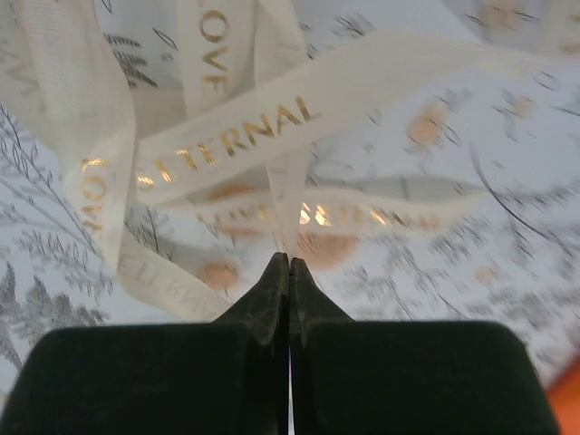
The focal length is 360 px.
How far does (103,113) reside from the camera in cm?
13.3

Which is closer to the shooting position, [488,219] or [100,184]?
[100,184]

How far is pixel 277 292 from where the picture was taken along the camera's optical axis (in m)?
0.102

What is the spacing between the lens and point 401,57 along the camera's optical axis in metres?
0.134

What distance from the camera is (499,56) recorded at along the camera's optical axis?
138 mm

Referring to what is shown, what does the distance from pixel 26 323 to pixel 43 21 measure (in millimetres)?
152

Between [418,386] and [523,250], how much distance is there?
0.631 ft

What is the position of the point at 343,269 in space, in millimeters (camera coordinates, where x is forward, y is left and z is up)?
(183, -29, -27)

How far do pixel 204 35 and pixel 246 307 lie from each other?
9.8 centimetres

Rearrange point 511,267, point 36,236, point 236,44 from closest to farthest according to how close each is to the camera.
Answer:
point 236,44 < point 36,236 < point 511,267

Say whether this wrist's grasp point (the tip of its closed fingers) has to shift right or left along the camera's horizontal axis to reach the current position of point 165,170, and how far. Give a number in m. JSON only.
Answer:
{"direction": "left", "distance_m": 0.051}

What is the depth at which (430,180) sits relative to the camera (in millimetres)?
162

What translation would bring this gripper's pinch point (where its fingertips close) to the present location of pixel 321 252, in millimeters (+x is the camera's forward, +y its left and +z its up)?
(28, -16, 2)

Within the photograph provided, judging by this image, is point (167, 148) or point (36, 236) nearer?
point (167, 148)

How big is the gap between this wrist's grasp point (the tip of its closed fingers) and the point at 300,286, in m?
0.043

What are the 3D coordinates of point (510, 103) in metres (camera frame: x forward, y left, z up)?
(0.147, -0.094, 0.048)

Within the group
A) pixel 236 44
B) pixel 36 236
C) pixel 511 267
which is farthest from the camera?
pixel 511 267

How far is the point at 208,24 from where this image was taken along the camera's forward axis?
12.5 cm

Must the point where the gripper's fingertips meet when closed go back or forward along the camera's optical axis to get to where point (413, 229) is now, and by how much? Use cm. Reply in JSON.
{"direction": "forward", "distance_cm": 2.5}

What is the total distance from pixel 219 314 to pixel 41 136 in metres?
0.113

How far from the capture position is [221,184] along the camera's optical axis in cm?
15.3

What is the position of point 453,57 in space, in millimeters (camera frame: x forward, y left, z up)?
(137, -65, 62)

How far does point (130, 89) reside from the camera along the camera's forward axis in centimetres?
13.5

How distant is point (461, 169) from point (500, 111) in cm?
2.8

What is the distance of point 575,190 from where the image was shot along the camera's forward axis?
169 mm

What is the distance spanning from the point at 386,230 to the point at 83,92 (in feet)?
0.462

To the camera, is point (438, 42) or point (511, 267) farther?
point (511, 267)
